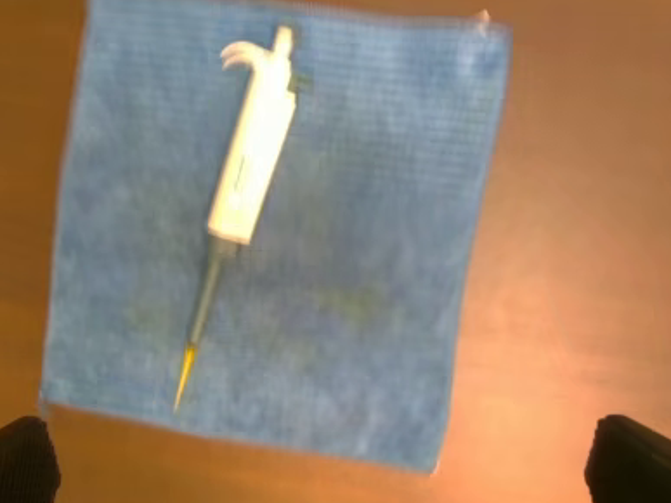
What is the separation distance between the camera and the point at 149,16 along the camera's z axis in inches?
14.94

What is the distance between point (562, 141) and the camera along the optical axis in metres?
0.382

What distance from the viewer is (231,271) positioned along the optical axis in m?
0.390

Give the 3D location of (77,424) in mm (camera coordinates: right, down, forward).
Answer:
(-189, 126, 401)

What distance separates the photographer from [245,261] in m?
0.389

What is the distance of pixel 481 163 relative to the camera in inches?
15.00

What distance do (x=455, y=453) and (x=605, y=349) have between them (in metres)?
0.124

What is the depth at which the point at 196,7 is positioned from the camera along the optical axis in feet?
1.242

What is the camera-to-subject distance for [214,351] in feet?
1.291

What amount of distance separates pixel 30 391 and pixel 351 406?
0.769 ft

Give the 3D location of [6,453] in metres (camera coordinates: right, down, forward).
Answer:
(-0.051, 0.031, 0.085)

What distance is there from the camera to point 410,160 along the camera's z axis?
0.381m

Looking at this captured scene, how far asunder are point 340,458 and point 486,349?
0.127 m

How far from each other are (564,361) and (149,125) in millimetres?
328

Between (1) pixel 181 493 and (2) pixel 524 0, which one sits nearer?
(2) pixel 524 0

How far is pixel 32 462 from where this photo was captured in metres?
0.092

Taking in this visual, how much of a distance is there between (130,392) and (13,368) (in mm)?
91

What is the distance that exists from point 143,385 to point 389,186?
0.224m

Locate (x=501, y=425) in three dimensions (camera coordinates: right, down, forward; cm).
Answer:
(11.4, 12.0, 39.3)
